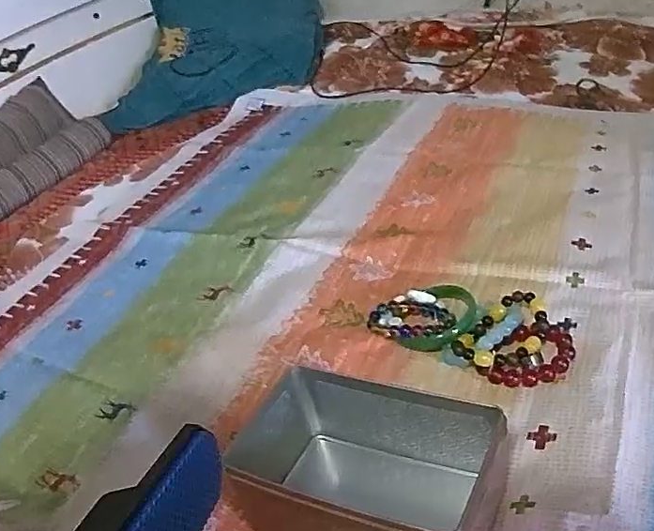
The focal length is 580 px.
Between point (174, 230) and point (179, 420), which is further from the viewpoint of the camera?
point (174, 230)

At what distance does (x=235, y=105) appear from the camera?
40.53 inches

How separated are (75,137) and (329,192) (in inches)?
22.16

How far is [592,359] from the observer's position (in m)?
0.397

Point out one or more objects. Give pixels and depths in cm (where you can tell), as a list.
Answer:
- tin (372, 484): 35.1 cm
- bracelets (476, 334)

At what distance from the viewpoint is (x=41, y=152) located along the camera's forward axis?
3.013 feet

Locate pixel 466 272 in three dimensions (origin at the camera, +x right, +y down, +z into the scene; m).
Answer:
(0.127, 0.006, 0.517)

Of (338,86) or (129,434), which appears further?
(338,86)

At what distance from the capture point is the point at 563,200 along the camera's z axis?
1.921ft

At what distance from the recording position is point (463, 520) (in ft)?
0.824

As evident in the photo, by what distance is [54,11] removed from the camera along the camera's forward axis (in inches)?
42.53

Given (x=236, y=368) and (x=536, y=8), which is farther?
(x=536, y=8)

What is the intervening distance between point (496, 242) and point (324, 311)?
182 millimetres

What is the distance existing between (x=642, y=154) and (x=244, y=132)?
60.7 centimetres

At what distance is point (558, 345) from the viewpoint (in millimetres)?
417

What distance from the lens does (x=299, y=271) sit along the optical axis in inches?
22.41

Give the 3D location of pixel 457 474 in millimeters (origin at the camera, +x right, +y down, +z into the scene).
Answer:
(79, 133, 342)

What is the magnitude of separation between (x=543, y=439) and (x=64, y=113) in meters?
1.034
